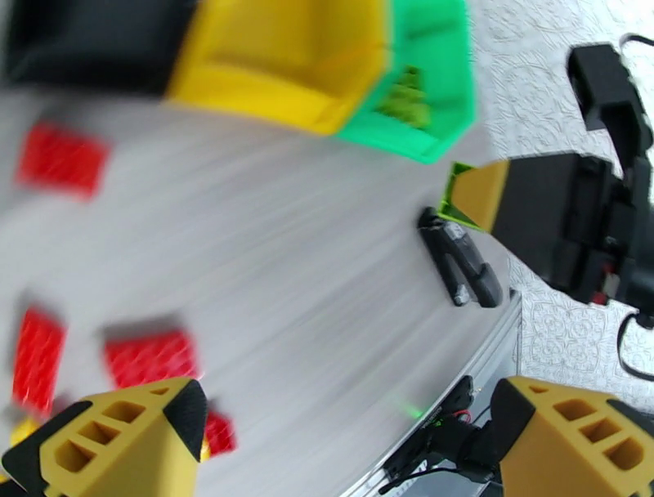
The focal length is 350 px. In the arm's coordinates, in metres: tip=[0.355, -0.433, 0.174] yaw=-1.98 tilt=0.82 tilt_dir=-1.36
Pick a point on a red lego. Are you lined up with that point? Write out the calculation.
Red lego: pixel (62, 159)
Going straight down, the gripper lands at: (182, 306)
Gap right in the picture ~ -0.082 m
Gap up in the picture ~ 0.090 m
Picture right, in the arm's axes = (cos(yaw), sin(yaw)) = (cos(-1.98), sin(-1.98)) = (-0.398, -0.917)
Picture up, in the arm's axes = (-sin(yaw), cos(yaw)) = (0.917, -0.398)
Move = gap right * picture right + gap up * picture up = -0.082 * (-0.398, -0.917) + 0.090 * (0.917, -0.398) = (0.115, 0.039) m
Target = tip + move = (0.355, -0.433) + (0.115, 0.039) = (0.470, -0.394) m
Distance to move = sqrt(0.115**2 + 0.039**2) = 0.121 m
Lined up (within 0.02 m)? 0.121 >= 0.02, so no
